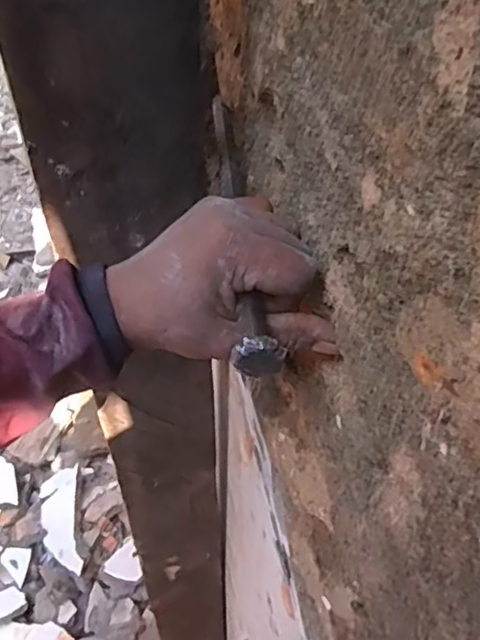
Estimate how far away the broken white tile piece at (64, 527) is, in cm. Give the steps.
Edge pixels: (68, 468), (75, 575)
Real size ≈ 25.1 cm
Apparent size = sqrt((75 - 68)^2 + (575 - 468)^2) = 107 px
Focal length ≈ 600 px
Distance = focal length * real size / apparent size = 600 * 25.1 / 107 = 140.7 cm
